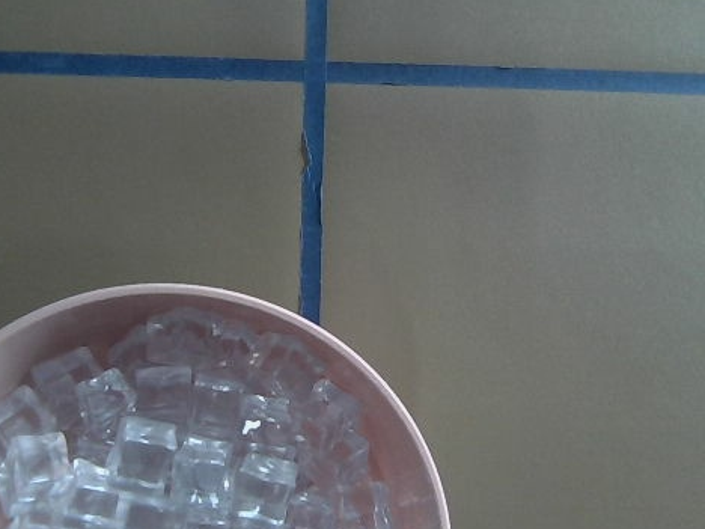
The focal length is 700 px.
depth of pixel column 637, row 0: 346 millimeters
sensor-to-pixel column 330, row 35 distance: 337 millimeters
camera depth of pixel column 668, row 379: 352 millimeters
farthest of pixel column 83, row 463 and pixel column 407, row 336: pixel column 407, row 336
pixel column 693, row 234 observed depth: 351 millimeters
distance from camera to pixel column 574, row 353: 349 millimeters
